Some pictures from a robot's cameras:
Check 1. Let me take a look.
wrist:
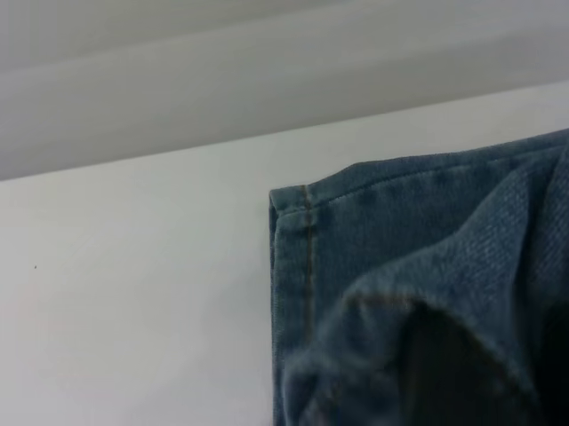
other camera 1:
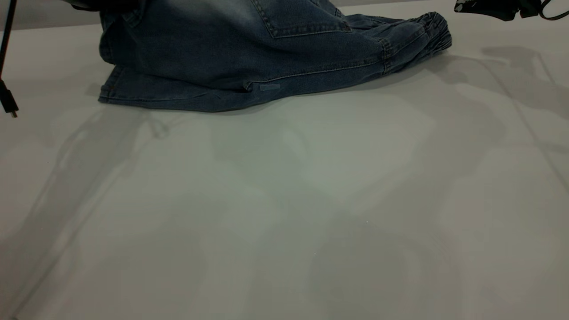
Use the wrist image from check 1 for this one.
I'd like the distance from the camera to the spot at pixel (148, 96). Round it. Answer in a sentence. The spot at pixel (148, 96) sits 35 centimeters from the camera.
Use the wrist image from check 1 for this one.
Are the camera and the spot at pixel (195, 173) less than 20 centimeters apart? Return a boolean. False
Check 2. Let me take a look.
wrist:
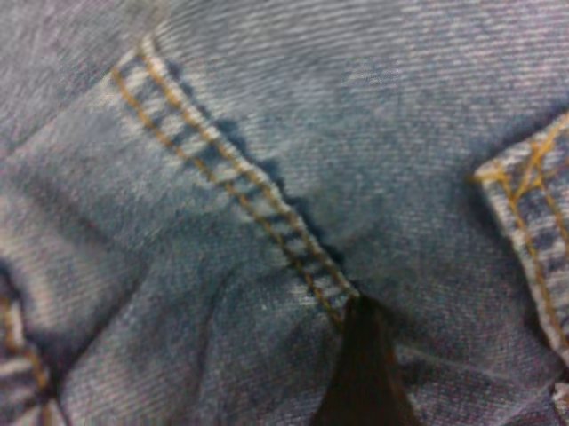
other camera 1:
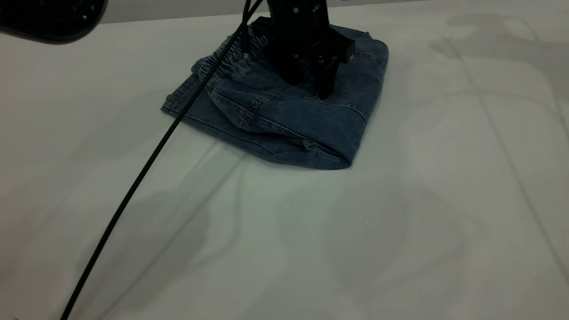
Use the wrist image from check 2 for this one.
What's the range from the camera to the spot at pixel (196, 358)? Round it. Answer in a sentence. The estimated depth of the spot at pixel (196, 358) from the camera is 11 centimeters.
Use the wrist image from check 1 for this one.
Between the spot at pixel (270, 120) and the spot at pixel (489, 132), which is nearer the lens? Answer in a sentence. Between the spot at pixel (489, 132) and the spot at pixel (270, 120), the lens is nearest to the spot at pixel (489, 132).
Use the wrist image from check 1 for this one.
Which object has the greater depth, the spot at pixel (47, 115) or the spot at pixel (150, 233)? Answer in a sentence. Of the two, the spot at pixel (47, 115) and the spot at pixel (150, 233), the farther is the spot at pixel (47, 115).
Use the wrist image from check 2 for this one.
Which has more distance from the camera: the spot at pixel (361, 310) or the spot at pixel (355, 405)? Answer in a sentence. Seen from the camera, of the spot at pixel (355, 405) and the spot at pixel (361, 310) the further one is the spot at pixel (361, 310).
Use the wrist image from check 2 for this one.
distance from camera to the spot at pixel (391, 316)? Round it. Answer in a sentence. Looking through the camera, the spot at pixel (391, 316) is about 11 centimeters away.
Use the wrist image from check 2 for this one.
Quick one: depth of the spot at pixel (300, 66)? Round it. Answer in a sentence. From the lens, the spot at pixel (300, 66) is about 11 centimeters away.
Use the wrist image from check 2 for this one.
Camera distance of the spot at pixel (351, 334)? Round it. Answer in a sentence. The estimated depth of the spot at pixel (351, 334) from the camera is 11 centimeters.
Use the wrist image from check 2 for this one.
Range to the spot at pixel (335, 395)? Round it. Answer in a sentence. The spot at pixel (335, 395) has a depth from the camera of 9 centimeters.
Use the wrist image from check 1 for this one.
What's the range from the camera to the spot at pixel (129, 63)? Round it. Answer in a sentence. The spot at pixel (129, 63) sits 32 centimeters from the camera.
